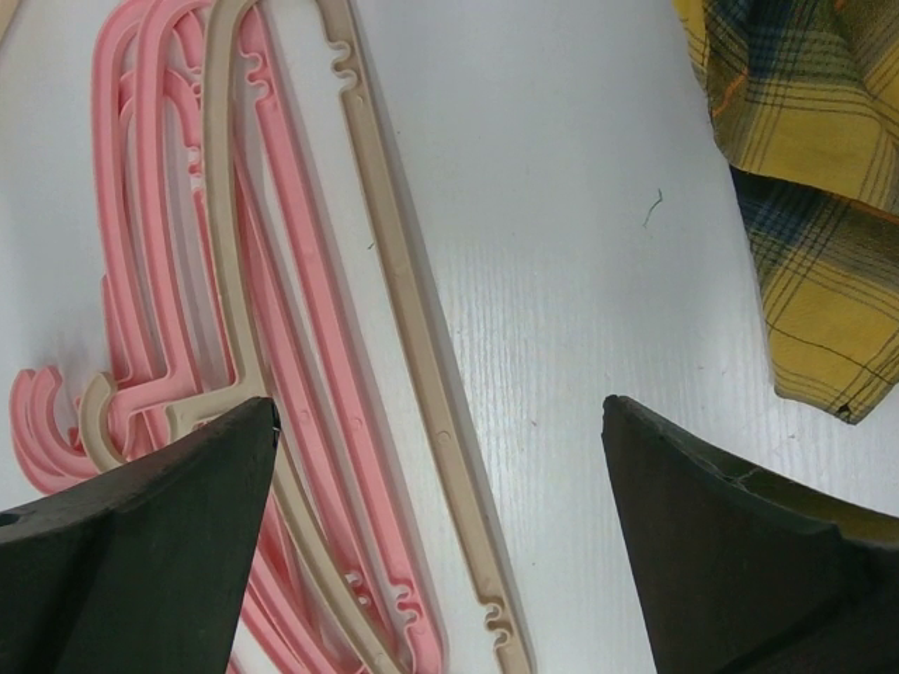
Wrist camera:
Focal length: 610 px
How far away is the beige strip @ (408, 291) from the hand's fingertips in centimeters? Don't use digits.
Sixteen centimetres
